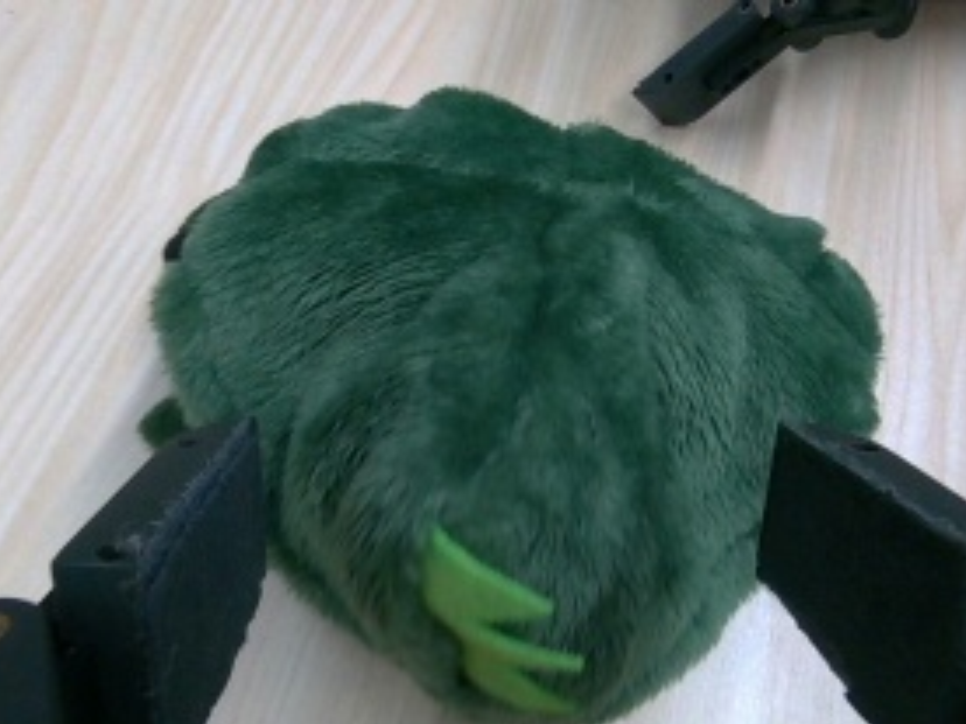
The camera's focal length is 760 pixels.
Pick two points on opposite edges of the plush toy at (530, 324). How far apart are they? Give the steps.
Real size: about 11.8 cm
Endpoints: (319, 603), (662, 152)
Size in the image = sqrt((662 - 319)^2 + (603 - 152)^2) = 567 px
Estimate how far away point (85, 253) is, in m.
0.22
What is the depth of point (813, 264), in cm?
15.9
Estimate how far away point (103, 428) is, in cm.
19.8
